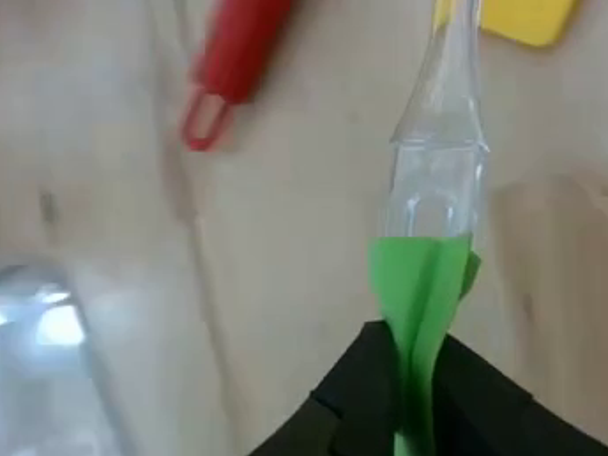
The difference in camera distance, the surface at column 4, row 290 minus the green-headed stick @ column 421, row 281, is 0.172 m.
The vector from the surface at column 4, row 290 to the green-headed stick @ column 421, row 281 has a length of 0.232 m.
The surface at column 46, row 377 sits 0.254 m from the camera.
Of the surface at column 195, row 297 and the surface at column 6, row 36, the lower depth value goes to the surface at column 195, row 297.
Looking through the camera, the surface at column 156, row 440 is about 0.226 m away.
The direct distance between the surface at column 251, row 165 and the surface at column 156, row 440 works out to 0.115 m.
